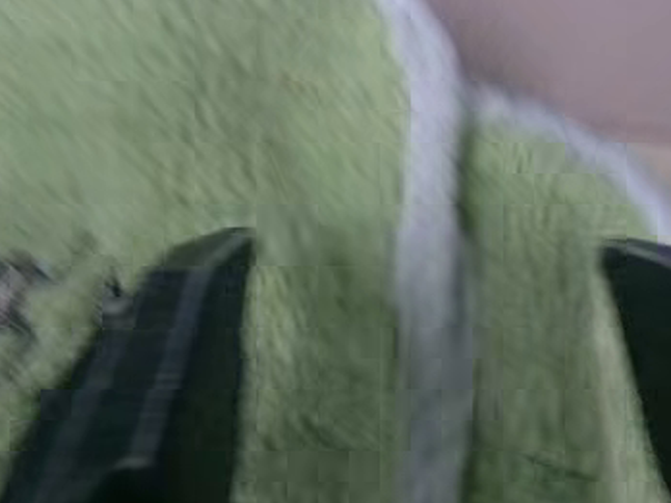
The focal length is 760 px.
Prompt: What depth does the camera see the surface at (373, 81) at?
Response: 0.124 m.

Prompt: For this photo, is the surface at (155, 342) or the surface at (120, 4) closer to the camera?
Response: The surface at (155, 342).

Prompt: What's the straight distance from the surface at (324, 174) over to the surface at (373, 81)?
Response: 0.017 m.

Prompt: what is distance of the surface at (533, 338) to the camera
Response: 0.117 m.

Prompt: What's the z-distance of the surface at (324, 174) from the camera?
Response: 0.124 m.

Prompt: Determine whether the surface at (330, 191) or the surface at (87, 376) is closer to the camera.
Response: The surface at (87, 376).

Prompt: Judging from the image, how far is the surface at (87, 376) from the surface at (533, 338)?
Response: 0.069 m.

